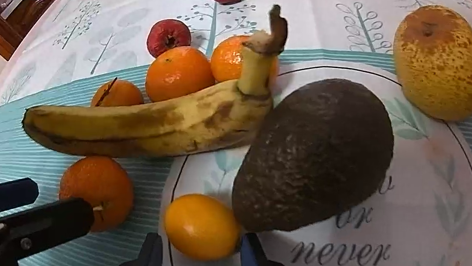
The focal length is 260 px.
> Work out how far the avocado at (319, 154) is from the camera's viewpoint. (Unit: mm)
85
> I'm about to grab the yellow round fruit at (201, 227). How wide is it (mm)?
36
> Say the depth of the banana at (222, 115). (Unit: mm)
113
